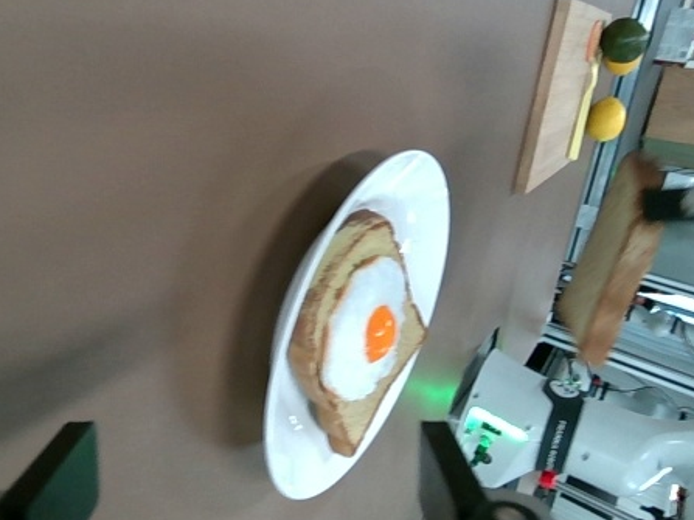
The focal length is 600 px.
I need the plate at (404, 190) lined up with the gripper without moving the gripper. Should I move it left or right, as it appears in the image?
left
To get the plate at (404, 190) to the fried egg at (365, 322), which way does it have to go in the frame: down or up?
down
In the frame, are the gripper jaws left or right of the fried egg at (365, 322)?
left
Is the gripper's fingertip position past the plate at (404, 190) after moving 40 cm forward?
yes
